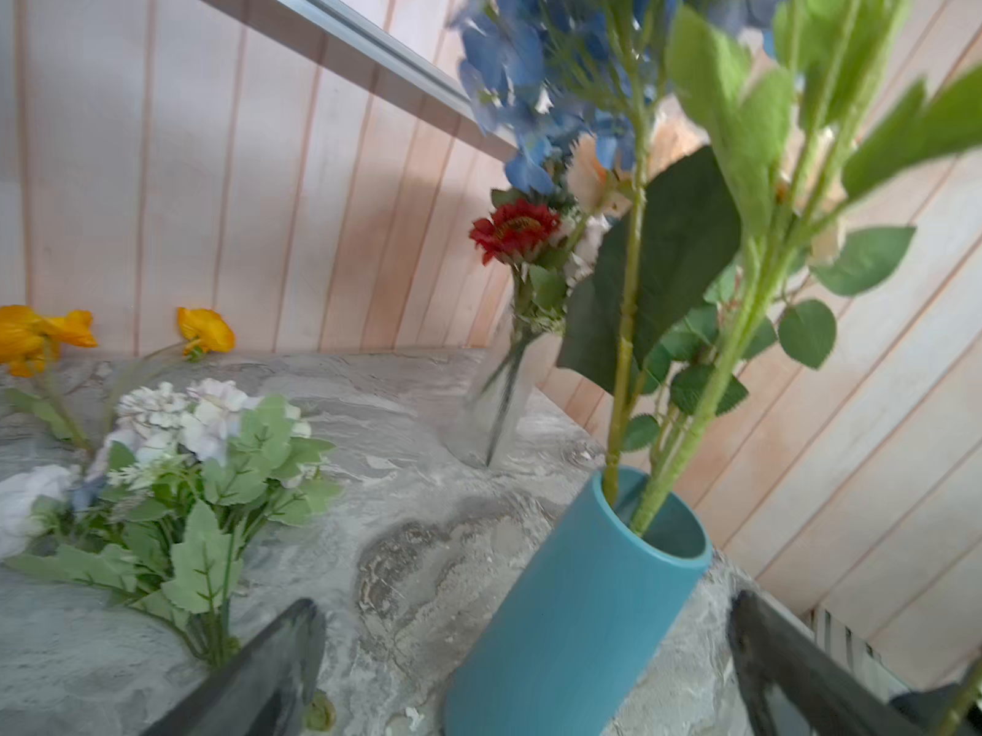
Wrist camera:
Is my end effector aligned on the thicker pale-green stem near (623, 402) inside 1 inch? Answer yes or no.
no
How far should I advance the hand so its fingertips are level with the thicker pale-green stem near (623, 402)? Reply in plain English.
Only counting the approach direction, the thicker pale-green stem near (623, 402) is forward of the fingertip plane by 5.2 inches.
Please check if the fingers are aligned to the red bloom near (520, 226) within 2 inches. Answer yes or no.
yes
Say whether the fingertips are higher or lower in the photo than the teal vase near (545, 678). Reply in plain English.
The fingertips are higher in the photo.
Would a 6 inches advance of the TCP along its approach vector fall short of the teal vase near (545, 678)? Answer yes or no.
no
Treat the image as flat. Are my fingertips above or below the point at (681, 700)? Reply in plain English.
The fingertips appear above the point at (681, 700) in the image.
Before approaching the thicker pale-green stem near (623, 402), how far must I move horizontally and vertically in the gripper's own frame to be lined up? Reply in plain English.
The sideways and vertical offset from the gripper's axis to the thicker pale-green stem near (623, 402) is 2.2 inches to the right and 0.9 inches down.
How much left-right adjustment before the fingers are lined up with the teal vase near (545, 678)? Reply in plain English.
Lining my fingers up with the teal vase near (545, 678) takes a sideways move of 0.6 inches to the right.
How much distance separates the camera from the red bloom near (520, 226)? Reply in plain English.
The red bloom near (520, 226) is at a depth of 16.7 inches.
